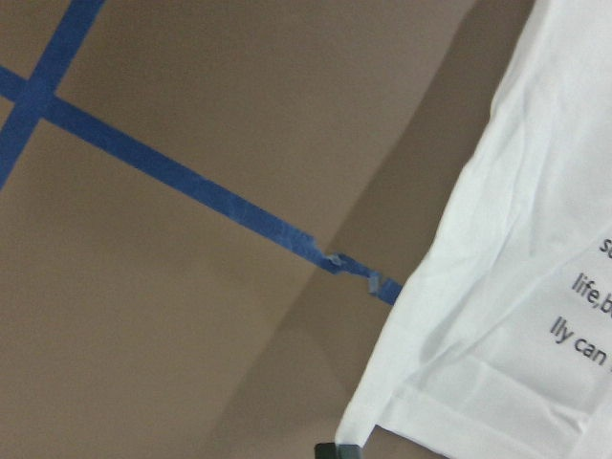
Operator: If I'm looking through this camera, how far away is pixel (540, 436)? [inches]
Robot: 8.6
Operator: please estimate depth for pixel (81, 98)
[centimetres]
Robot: 17.1
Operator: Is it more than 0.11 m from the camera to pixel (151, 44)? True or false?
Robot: True.
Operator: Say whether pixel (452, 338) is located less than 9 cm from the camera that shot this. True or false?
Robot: False.
